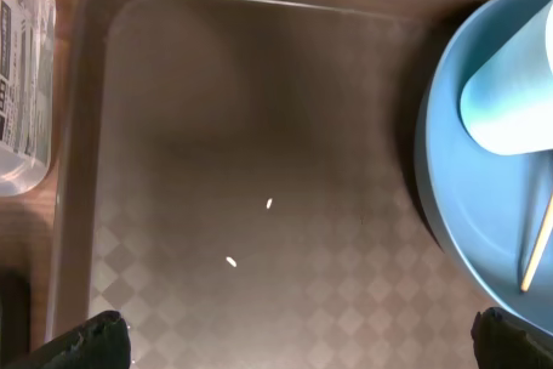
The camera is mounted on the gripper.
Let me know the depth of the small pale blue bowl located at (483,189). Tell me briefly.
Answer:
Around 247 millimeters.
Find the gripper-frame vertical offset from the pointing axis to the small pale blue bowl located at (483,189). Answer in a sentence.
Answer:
The gripper should go 36 millimeters down.
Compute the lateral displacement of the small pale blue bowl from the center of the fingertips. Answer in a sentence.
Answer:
I'd say 117 millimeters right.
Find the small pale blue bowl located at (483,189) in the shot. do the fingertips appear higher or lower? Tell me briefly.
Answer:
In the shot, the fingertips appear lower than the small pale blue bowl located at (483,189).
